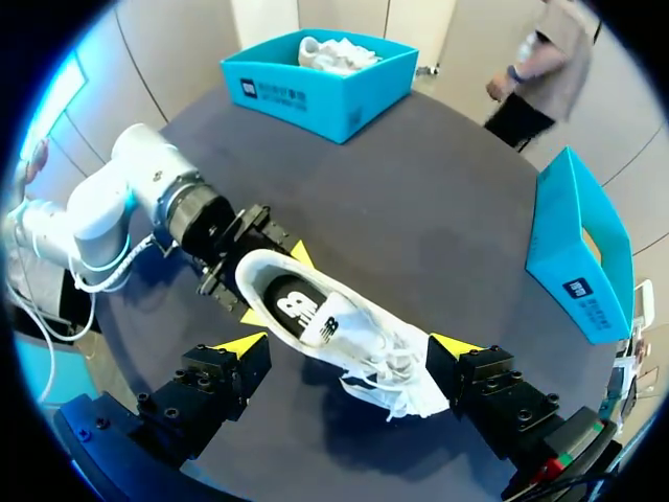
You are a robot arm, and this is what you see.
Q: Report the depth value at the dark insole near (297,309). Roughly is fine.
A: I'd estimate 238 mm.
Q: Which is farther out, the point at (294,240) or the point at (510,287)?
A: The point at (510,287).
Q: Need depth of the point at (186,232) from the camera. Roughly is fine.
A: I'd estimate 162 mm.
Q: The point at (340,441) — depth? Roughly is fine.
A: The point at (340,441) sits about 221 mm away.
